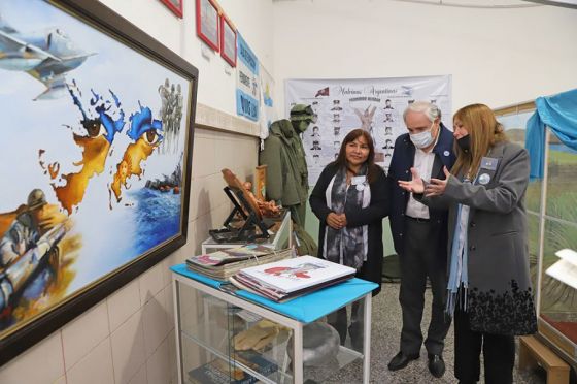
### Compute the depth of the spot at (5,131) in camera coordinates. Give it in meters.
Estimated at 1.371 m.

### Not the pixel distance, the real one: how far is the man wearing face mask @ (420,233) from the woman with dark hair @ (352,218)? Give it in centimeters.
Around 43.0 cm.

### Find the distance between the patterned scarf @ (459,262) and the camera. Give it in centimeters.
252.0 cm.

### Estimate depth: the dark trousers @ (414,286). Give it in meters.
The dark trousers @ (414,286) sits about 3.112 m away.

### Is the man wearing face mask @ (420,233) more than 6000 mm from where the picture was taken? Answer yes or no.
No.

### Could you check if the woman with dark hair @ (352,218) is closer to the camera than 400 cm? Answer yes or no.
Yes.

